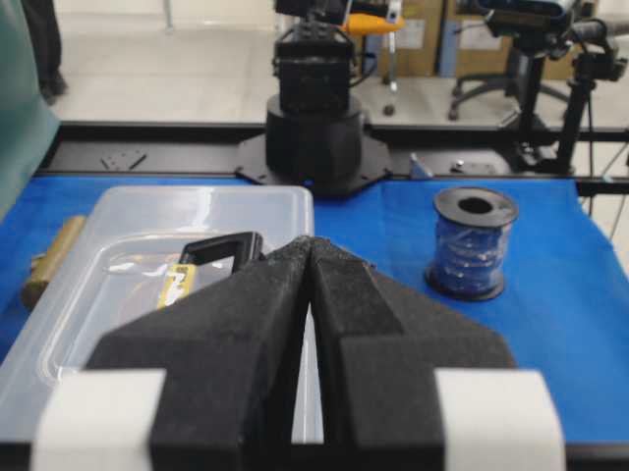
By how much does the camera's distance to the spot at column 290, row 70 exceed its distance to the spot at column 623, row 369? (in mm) 584
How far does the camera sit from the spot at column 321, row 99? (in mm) 693
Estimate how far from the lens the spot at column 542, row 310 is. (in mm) 107
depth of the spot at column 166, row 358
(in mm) 62
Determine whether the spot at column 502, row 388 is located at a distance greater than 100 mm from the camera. no
